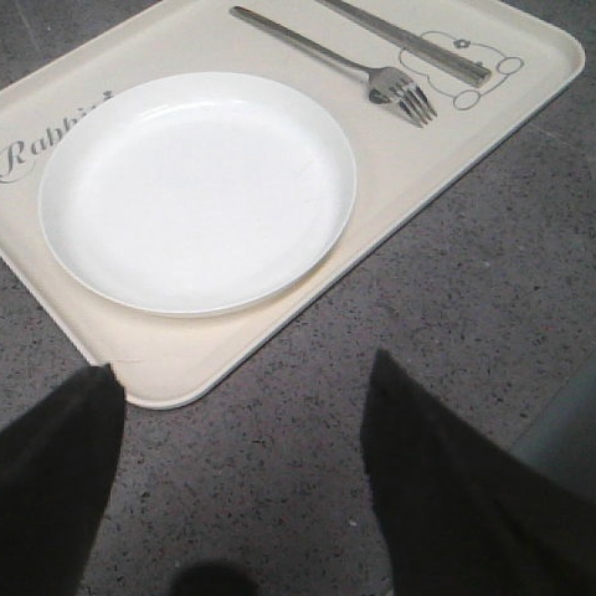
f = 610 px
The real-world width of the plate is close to 182 mm.
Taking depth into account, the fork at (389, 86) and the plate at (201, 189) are 148 mm apart.
